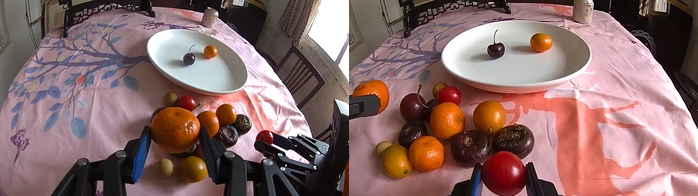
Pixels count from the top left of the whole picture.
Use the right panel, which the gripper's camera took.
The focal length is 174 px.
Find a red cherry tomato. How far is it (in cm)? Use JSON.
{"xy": [504, 173], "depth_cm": 10.7}
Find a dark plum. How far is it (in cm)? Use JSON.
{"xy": [412, 107], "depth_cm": 19.7}
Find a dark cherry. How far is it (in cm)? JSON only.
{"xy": [495, 50], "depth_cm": 27.4}
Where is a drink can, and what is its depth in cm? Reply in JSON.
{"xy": [583, 9], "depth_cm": 40.0}
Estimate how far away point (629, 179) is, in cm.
13.9
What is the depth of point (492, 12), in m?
0.53
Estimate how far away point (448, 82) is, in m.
0.27
